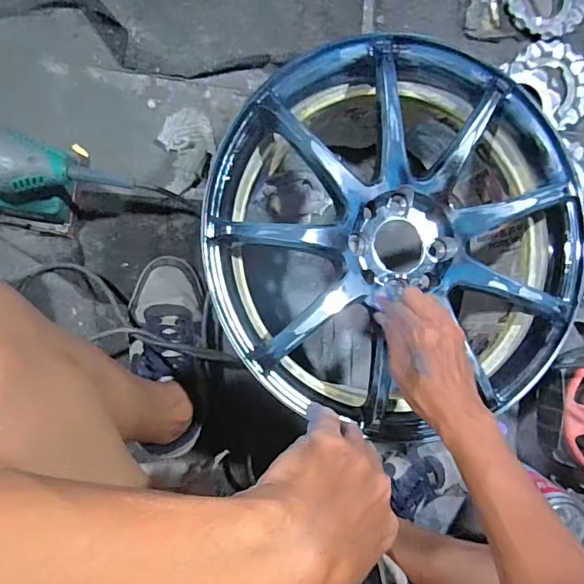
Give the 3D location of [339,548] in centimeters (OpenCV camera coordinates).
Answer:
(2.1, 11.2, 19.3)

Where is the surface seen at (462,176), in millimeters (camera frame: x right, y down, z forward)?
(248, -165, 678)

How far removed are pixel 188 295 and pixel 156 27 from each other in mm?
372

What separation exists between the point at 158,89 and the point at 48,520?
639mm

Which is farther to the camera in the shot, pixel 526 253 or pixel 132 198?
pixel 132 198

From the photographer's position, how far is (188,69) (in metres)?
0.689

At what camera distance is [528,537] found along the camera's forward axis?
12.98 inches

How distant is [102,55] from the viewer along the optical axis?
681 mm

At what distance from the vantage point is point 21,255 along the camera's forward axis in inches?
25.71

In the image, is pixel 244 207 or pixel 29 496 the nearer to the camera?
pixel 29 496

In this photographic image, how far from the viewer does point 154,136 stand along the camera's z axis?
2.234 feet

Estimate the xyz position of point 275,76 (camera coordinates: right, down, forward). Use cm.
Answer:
(-1.5, -21.7, 49.9)

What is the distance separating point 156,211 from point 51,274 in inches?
6.48

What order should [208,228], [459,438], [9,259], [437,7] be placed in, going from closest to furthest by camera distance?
[459,438] < [208,228] < [9,259] < [437,7]

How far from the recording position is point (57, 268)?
0.652 metres

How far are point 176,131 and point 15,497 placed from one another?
0.591m

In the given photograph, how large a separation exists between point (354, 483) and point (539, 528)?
19.9 centimetres

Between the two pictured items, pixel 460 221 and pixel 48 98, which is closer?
pixel 460 221

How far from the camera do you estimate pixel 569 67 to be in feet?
2.428

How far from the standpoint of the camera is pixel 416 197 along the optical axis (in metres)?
0.538

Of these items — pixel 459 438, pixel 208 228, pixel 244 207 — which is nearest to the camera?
pixel 459 438

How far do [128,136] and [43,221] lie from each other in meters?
0.162

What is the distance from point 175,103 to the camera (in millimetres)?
689
